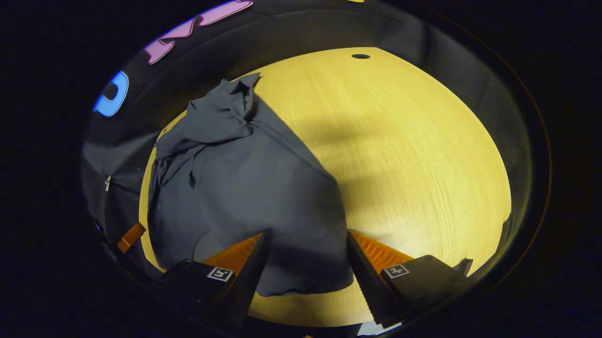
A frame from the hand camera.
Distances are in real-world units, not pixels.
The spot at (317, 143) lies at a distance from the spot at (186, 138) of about 26.8 centimeters.
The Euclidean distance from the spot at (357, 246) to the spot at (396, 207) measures 6.8 centimeters.
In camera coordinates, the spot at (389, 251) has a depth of 8.9 centimeters.
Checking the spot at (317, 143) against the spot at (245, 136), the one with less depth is the spot at (317, 143).
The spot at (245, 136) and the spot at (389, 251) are 27.2 centimeters apart.
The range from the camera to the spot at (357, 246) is 10.8 centimeters.
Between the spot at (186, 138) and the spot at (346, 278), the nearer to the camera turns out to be the spot at (346, 278).
